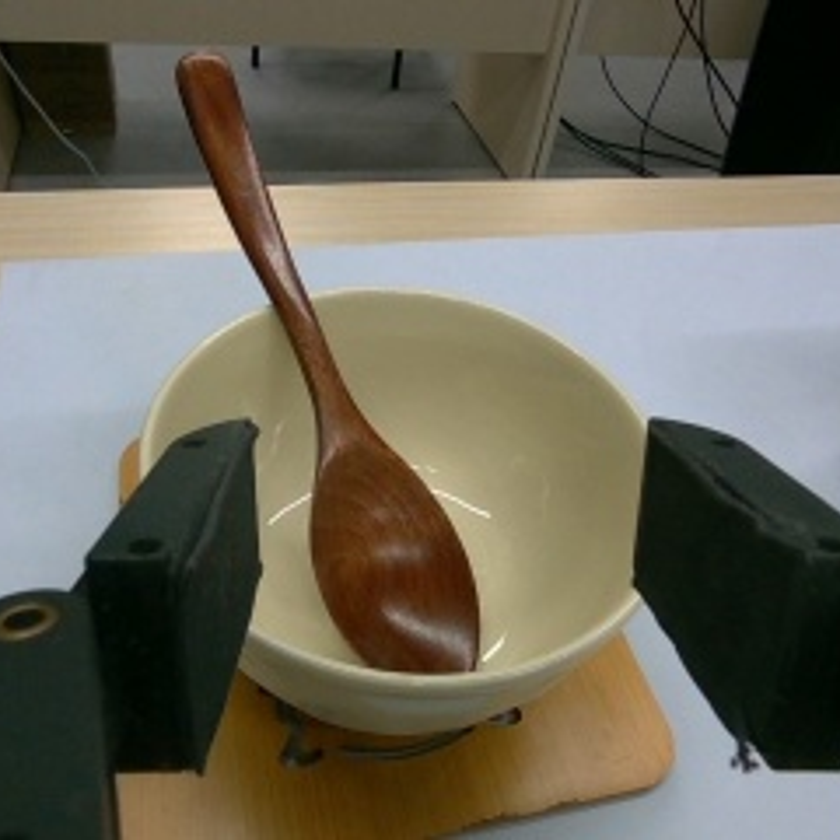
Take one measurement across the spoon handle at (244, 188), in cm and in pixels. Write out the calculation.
Real size ≈ 10.7 cm
Edge pixels: (194, 54), (329, 414)
Apparent size = √((329 − 194)² + (414 − 54)²) = 384 px
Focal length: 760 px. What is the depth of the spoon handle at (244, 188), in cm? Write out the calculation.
Distance = focal length × real size / apparent size = 760 × 10.7 / 384 = 21.2 cm
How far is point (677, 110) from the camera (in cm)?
221.1
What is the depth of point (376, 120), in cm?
207.4
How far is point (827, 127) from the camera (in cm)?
146.8
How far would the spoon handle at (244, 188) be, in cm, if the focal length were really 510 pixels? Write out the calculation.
Distance = focal length × real size / apparent size = 510 × 10.7 / 384 = 14.2 cm
